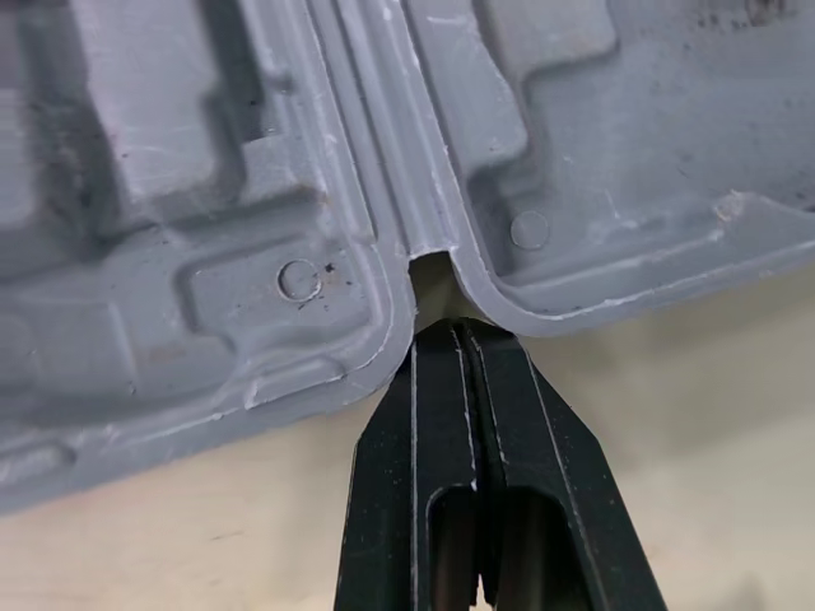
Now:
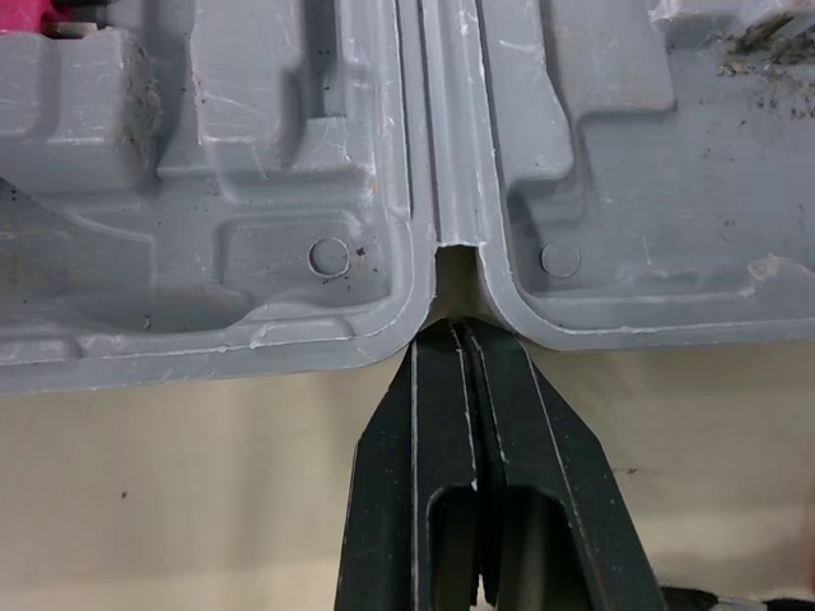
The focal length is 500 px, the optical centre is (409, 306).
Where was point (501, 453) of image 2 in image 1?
on the gripper
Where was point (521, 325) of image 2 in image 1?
moved
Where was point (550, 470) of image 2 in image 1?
on the gripper
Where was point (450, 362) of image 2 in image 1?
on the gripper
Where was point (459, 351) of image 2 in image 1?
on the gripper
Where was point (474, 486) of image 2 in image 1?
on the gripper
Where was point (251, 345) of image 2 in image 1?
moved
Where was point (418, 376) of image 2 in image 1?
on the gripper
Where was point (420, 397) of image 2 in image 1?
on the gripper
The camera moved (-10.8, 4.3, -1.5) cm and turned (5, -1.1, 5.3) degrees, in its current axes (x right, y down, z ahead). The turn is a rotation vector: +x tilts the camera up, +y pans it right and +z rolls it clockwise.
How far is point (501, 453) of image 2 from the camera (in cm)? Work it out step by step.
Match in image 1: it moves with the camera, so can't triangulate
Estimated depth: about 6.1 cm
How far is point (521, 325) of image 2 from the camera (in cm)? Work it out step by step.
Match in image 1: it moved, so can't triangulate
Estimated depth: about 8.2 cm
